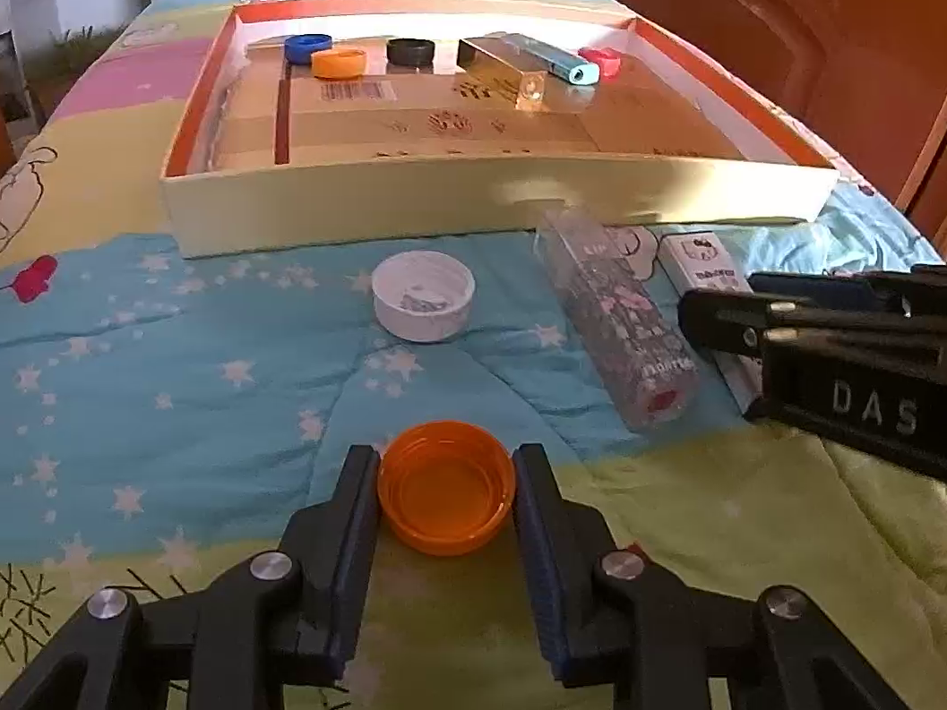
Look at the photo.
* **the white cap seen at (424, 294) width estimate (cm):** 3.0
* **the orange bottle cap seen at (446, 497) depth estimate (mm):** 117
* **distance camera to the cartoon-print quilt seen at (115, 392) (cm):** 13.7
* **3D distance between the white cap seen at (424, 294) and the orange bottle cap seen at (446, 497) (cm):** 6.7
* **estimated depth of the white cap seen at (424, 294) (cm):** 16.4
